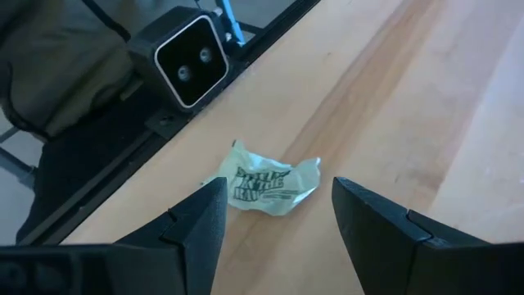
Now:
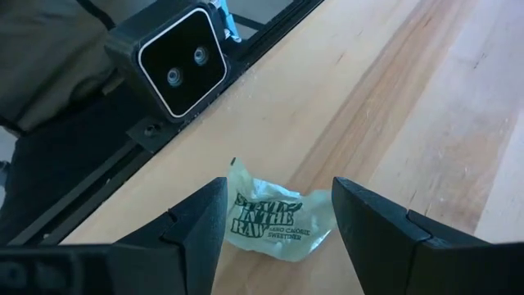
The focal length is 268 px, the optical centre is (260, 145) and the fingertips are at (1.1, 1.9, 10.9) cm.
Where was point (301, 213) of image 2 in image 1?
[290, 177]
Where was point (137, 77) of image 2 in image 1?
[153, 73]
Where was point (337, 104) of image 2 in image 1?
[325, 93]
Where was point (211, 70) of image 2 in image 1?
[215, 67]
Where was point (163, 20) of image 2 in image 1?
[174, 26]
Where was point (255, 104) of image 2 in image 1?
[253, 96]
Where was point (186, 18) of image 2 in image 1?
[192, 24]
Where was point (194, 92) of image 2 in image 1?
[201, 86]
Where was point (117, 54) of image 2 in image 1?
[137, 55]
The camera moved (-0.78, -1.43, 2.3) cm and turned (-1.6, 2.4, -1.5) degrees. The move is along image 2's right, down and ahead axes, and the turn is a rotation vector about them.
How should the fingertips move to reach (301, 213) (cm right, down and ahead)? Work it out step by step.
Match in image 1: (290, 177)
Lens distortion: small
With the camera's turn undone = (290, 177) rotated by (1.6, -2.4, 1.5) degrees = (278, 170)
Parallax in y = 170 - 213 = -43 px
Pixels from centre = 170 - 145 = 25 px
Depth = (focal length · move down - pixels from centre · move ahead) / parallax = (268 · (-1.43) - 25 · 2.3) / (-43) = (-383.24 - 57.5) / (-43) = -440.74 / (-43) = 10.2 cm
Right of the camera = (x - centre x) · depth / focal length = (301 - 260) · 10.2 / 268 = 1.6 cm
Down from the camera = (y - centre y) · depth / focal length = (213 - 145) · 10.2 / 268 = 2.6 cm
Offset = (right, down, depth) - fingertips = (1.6, 2.6, 10.2) - (1.1, 1.9, 10.9) = (0.5, 0.7, -0.7) cm
Is that point where the fingertips would close? yes
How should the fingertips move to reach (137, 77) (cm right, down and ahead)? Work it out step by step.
Match in image 1: (153, 73)
Lens distortion: small
With the camera's turn undone = (153, 73) rotated by (1.6, -2.4, 1.5) degrees = (141, 61)
Parallax in y = 61 - 77 = -16 px
Pixels from centre = 61 - 145 = -84 px
Depth = (focal length · move down - pixels from centre · move ahead) / parallax = (268 · (-1.43) - (-84) · 2.3) / (-16) = (-383.24 - (-193.2)) / (-16) = -190.04 / (-16) = 11.9 cm
Right of the camera = (x - centre x) · depth / focal length = (137 - 260) · 11.9 / 268 = -5.5 cm
Down from the camera = (y - centre y) · depth / focal length = (77 - 145) · 11.9 / 268 = -3.0 cm
Offset = (right, down, depth) - fingertips = (-5.5, -3.0, 11.9) - (1.1, 1.9, 10.9) = (-6.6, -4.9, 1.0) cm
Is that point where the fingertips would close? no
